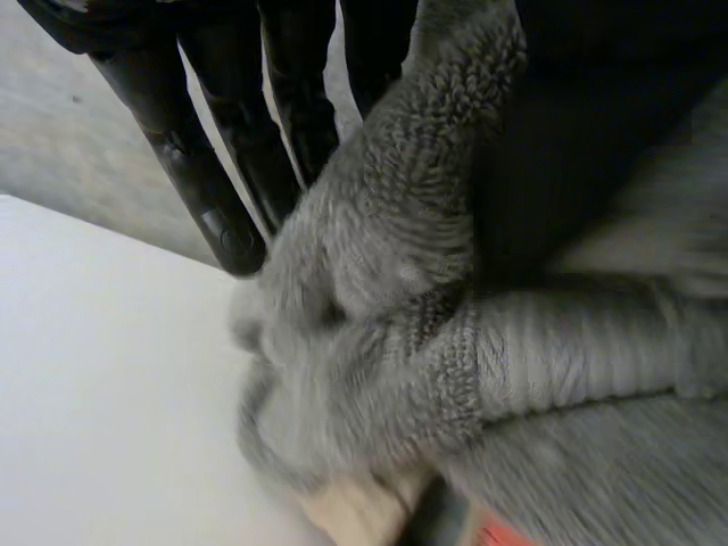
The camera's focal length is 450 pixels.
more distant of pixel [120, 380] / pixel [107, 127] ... pixel [107, 127]
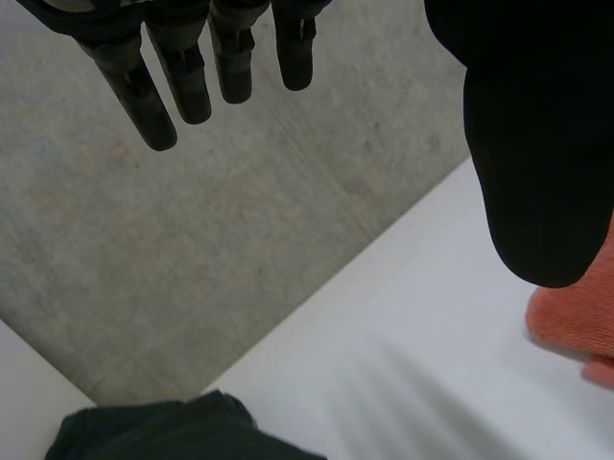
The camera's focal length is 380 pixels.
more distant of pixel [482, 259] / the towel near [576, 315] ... pixel [482, 259]
